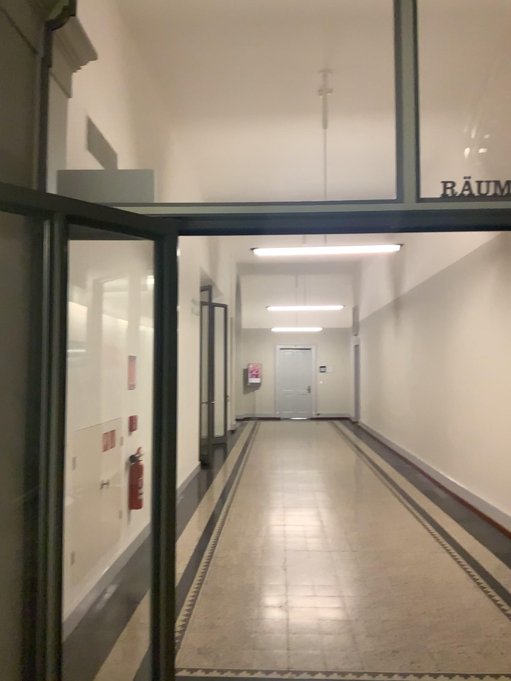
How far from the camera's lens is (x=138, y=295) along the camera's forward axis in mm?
1864

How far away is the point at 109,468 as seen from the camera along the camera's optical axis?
1.74 metres

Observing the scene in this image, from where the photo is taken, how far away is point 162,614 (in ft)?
5.80

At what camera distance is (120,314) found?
1803mm

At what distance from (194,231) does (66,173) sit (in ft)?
1.72

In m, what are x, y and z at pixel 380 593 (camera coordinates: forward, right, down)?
(3.97, 0.89, 1.83)

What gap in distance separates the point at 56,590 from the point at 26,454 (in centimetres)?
46

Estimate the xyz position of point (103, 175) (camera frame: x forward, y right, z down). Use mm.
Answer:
(2090, -557, -582)

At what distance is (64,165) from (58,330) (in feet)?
3.76

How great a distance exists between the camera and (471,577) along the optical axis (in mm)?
4301

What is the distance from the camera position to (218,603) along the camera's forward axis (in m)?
3.83

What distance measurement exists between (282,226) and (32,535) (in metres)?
1.33

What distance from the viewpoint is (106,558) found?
5.62 ft

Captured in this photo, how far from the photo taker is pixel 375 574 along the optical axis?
430cm

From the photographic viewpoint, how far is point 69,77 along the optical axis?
234 cm

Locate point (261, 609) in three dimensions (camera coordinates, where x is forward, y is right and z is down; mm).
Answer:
(3750, 42, 1832)

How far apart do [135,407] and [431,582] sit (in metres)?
3.23

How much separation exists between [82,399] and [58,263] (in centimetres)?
39
